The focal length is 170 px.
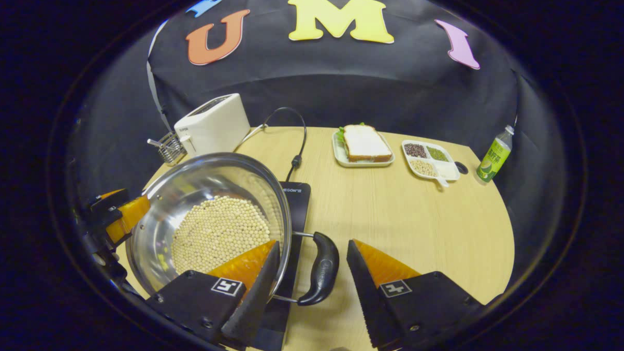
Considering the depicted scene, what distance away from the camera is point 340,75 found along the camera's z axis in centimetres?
47.5

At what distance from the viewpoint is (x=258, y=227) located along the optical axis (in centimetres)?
21.6

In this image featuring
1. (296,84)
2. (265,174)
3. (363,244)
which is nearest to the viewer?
(363,244)

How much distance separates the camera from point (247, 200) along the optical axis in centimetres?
24.8

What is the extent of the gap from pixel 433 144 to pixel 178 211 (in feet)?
2.21

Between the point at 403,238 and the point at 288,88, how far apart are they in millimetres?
617

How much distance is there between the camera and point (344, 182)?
35.4cm

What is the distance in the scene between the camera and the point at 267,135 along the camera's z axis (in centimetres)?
51.6

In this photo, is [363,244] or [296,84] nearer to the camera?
[363,244]

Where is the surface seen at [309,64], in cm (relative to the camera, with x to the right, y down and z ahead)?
(-1.1, -43.3, 45.3)

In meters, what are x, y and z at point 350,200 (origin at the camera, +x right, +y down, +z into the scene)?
(0.077, 0.055, 0.319)

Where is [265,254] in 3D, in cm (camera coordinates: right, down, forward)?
(-3.8, 7.2, 11.6)

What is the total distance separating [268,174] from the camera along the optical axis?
194 mm

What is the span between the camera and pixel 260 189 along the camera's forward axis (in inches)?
8.63

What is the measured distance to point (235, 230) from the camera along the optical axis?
21.3cm

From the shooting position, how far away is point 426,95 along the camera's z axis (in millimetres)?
445

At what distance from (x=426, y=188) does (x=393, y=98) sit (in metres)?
0.40

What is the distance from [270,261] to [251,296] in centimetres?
4.5

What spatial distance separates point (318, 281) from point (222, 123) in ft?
1.47

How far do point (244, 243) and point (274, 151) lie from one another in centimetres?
30.5

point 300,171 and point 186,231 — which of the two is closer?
point 186,231

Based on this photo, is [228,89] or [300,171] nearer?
[300,171]

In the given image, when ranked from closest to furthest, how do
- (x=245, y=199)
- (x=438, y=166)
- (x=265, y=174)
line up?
(x=265, y=174) < (x=245, y=199) < (x=438, y=166)
